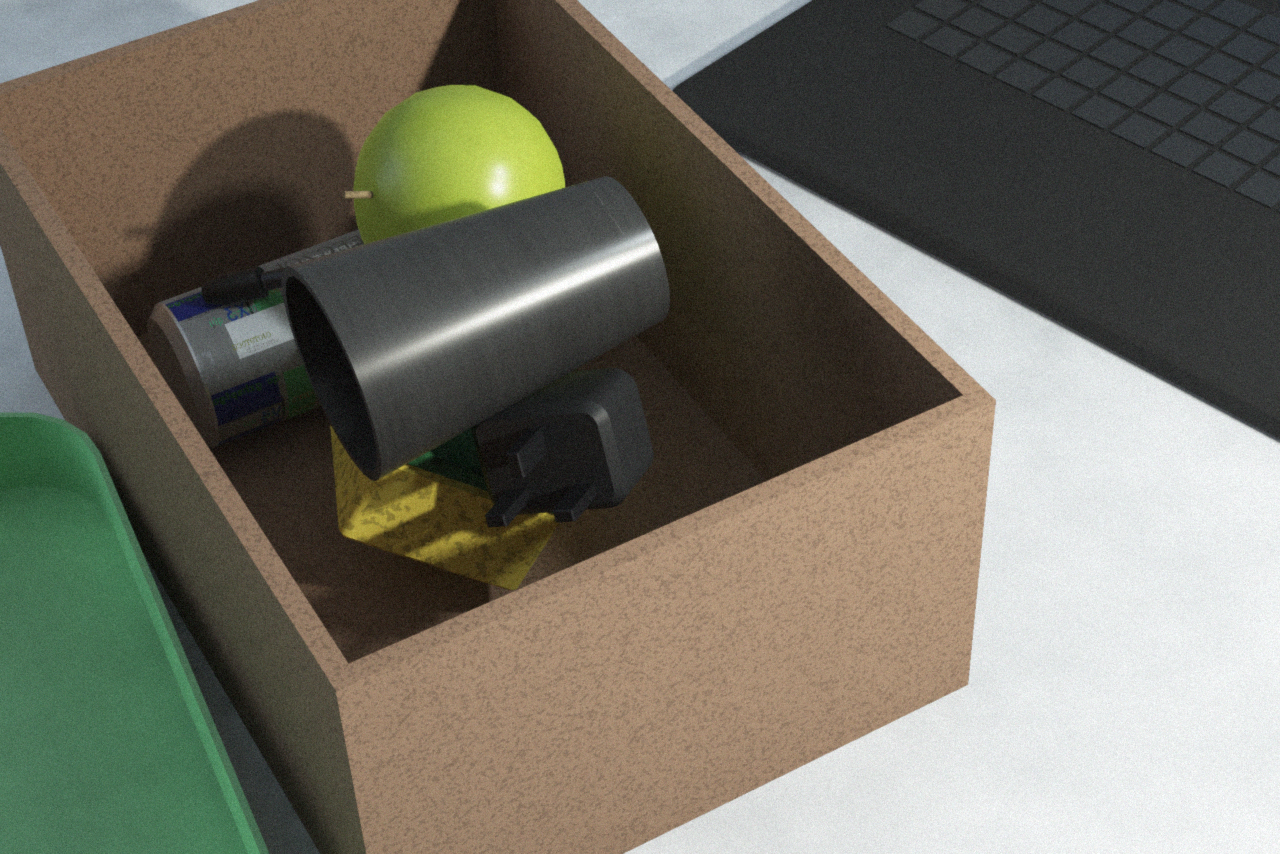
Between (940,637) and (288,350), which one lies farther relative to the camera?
(288,350)

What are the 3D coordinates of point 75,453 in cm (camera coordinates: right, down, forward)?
(-18.9, 0.9, 77.4)

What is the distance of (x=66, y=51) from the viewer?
1.00 m

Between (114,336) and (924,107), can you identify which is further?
(924,107)

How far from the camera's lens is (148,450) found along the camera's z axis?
68.6cm

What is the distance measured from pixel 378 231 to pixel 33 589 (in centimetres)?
16.4

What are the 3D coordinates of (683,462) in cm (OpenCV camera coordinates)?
(1.5, 1.2, 79.3)

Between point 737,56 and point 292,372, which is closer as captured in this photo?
point 292,372

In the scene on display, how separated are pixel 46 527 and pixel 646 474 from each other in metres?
0.20

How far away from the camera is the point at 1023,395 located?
2.678 feet

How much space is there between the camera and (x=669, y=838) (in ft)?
2.23

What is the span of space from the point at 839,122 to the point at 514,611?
389 mm

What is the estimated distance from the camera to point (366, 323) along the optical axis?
0.63 meters

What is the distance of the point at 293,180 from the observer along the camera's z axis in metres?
0.84

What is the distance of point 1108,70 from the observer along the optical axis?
3.076 feet

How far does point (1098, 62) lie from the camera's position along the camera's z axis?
944 mm

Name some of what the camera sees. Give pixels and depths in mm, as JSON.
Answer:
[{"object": "plug", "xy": [565, 448], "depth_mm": 678}]

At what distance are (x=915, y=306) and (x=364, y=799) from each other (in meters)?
0.34
